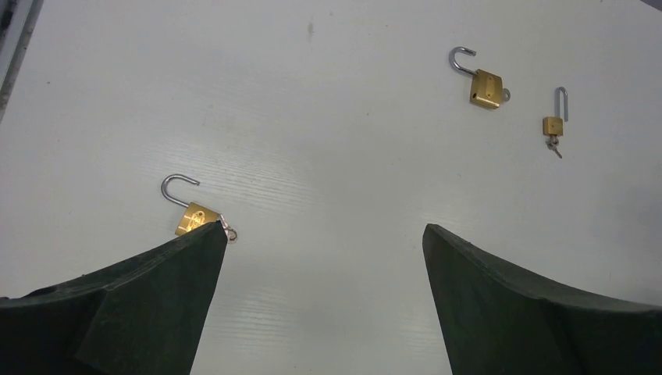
pixel [526, 87] depth estimate (mm): 499
measured depth of pixel [303, 258] (mm): 388
depth diff pixel [640, 114] - pixel [158, 353] (mm): 469
pixel [397, 135] → pixel [168, 271] length (mm): 370
pixel [168, 271] depth (mm): 100
range to pixel [397, 135] (mm): 434
